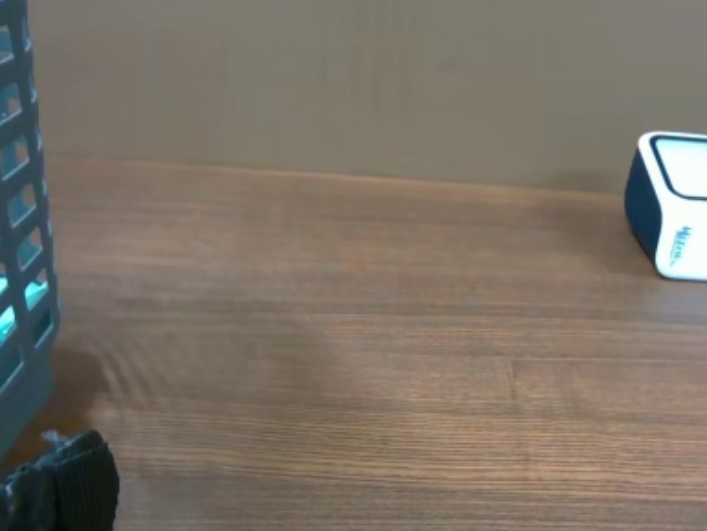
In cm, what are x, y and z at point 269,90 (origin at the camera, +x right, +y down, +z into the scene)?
(-8.1, -17.0, 59.1)

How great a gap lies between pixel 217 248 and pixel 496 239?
0.234 meters

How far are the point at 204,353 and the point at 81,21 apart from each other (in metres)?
0.374

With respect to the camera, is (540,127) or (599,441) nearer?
(599,441)

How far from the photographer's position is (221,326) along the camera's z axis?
405mm

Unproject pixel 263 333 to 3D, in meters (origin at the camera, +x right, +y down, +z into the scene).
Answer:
(-0.057, 0.044, 0.399)

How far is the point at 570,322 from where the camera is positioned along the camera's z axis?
412 millimetres

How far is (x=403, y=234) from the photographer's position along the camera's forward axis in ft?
1.704

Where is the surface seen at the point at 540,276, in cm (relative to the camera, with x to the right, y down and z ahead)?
(15.0, 0.9, 46.5)

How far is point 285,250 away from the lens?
49.0 centimetres

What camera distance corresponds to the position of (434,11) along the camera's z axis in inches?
21.13

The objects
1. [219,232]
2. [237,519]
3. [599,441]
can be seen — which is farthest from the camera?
[219,232]

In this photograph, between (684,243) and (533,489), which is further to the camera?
(684,243)

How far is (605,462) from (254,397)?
0.645 feet

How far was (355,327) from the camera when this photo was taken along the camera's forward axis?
1.332 ft

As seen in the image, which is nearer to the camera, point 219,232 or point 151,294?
point 151,294

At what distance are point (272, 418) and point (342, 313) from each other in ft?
0.344

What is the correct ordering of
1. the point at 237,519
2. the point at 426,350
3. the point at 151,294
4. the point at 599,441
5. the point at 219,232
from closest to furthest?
1. the point at 237,519
2. the point at 599,441
3. the point at 426,350
4. the point at 151,294
5. the point at 219,232

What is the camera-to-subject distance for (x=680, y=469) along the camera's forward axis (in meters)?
0.301

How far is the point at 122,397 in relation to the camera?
34.9 centimetres

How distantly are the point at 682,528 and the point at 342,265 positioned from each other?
0.951ft

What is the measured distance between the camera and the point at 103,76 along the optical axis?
0.600 m

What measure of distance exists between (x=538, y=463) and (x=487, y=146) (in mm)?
372
